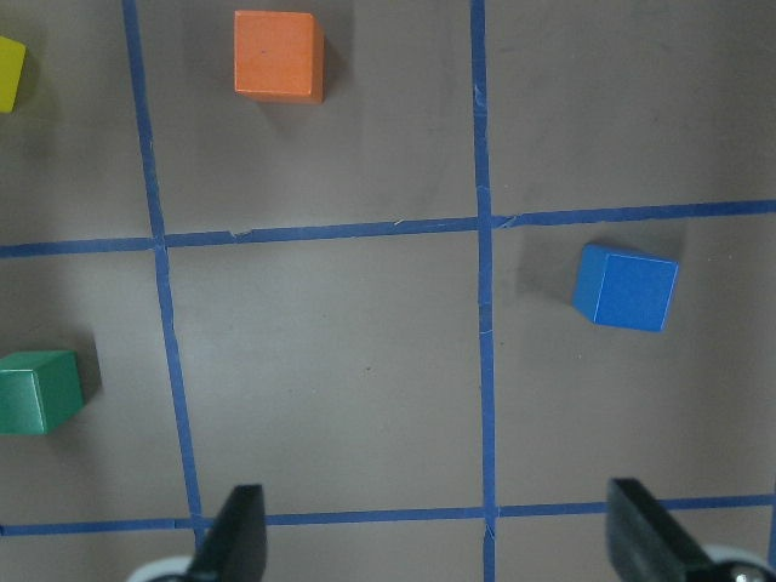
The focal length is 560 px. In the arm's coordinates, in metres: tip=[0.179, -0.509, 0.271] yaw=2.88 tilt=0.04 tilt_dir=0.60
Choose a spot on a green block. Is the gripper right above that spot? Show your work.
Green block: pixel (41, 394)
Where the gripper would land: (416, 315)
Error right in the picture ≈ -0.269 m
Error up in the picture ≈ -0.045 m
Picture right, in the arm's axes = (cos(yaw), sin(yaw)) = (cos(2.88), sin(2.88)) = (-0.966, 0.259)
Picture up, in the arm's axes = (-sin(yaw), cos(yaw)) = (-0.259, -0.966)
Move = error right × picture right + error up × picture up = -0.269 × (-0.966, 0.259) + (-0.045) × (-0.259, -0.966) = (0.272, -0.026) m
New position = tip + move = (0.179, -0.509) + (0.272, -0.026) = (0.451, -0.535) m
Distance to move = √(0.272² + (-0.026)²) = 0.273 m
Lined up (within 0.02 m)? 0.273 ≥ 0.02, so no
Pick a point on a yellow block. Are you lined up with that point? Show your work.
Yellow block: pixel (12, 51)
Where the gripper would land: (416, 315)
Error right in the picture ≈ -0.277 m
Error up in the picture ≈ 0.195 m
Picture right, in the arm's axes = (cos(yaw), sin(yaw)) = (cos(2.88), sin(2.88)) = (-0.966, 0.259)
Picture up, in the arm's axes = (-sin(yaw), cos(yaw)) = (-0.259, -0.966)
Move = error right × picture right + error up × picture up = -0.277 × (-0.966, 0.259) + 0.195 × (-0.259, -0.966) = (0.217, -0.260) m
New position = tip + move = (0.179, -0.509) + (0.217, -0.260) = (0.396, -0.769) m
Distance to move = √(0.217² + (-0.260)²) = 0.339 m
Lined up (within 0.02 m)? 0.339 ≥ 0.02, so no
